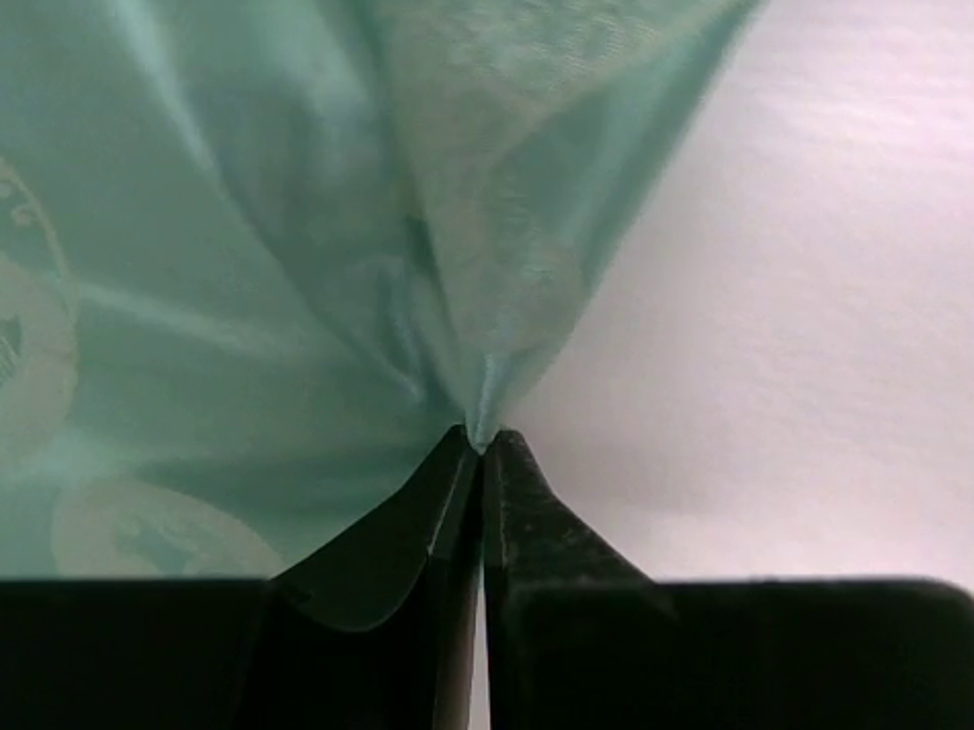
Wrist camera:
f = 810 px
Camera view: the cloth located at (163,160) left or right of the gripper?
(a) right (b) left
(b)
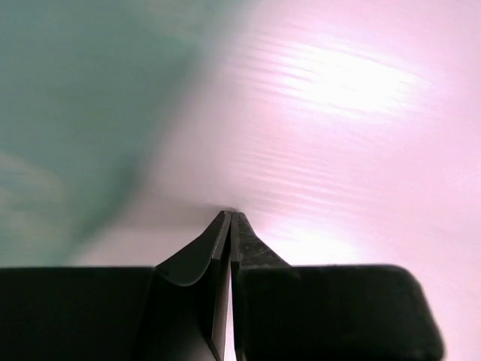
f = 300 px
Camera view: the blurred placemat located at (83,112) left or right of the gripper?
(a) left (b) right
(a)
